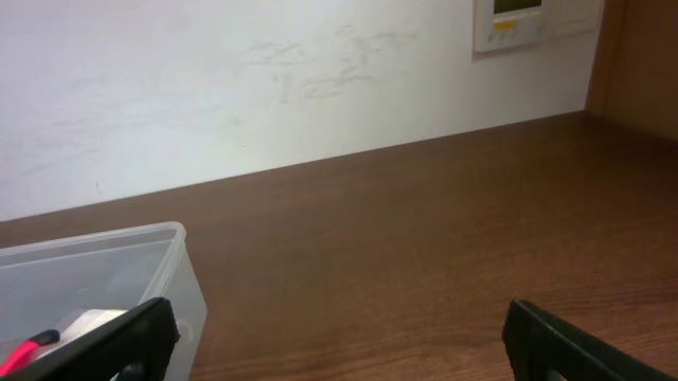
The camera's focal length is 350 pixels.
How far left/right must the TCP travel to sit in line with the container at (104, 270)?
(a) left: 21.2 centimetres (b) right: 21.2 centimetres
(a)
How far does the hand need to go straight ahead to be even with the container?
(a) 10.0 centimetres (b) 56.8 centimetres (c) 17.8 centimetres (d) 31.8 centimetres
(c)
